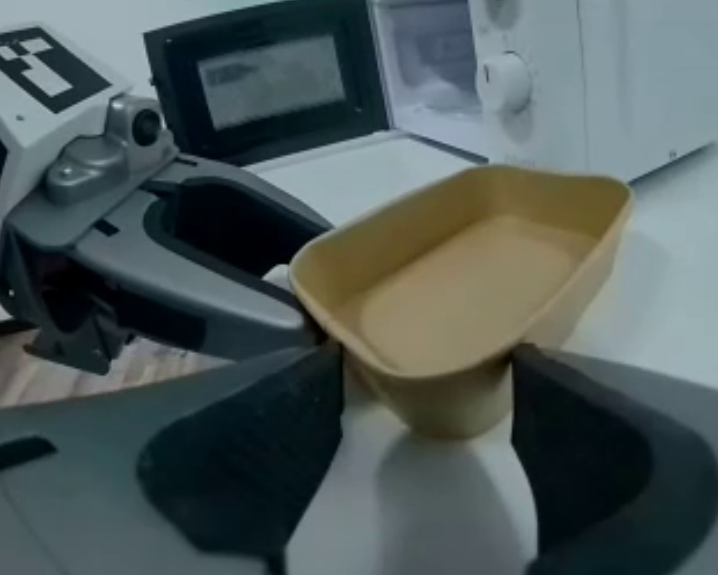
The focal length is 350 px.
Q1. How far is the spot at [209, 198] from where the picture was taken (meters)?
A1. 0.18 m, roughly.

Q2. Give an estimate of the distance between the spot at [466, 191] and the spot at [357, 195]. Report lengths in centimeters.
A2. About 20 cm apart.

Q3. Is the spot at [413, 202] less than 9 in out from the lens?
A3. Yes

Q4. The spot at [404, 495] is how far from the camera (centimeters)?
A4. Around 12 cm.

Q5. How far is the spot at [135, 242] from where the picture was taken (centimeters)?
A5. Looks like 13 cm.

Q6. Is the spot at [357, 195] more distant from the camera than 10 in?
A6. Yes

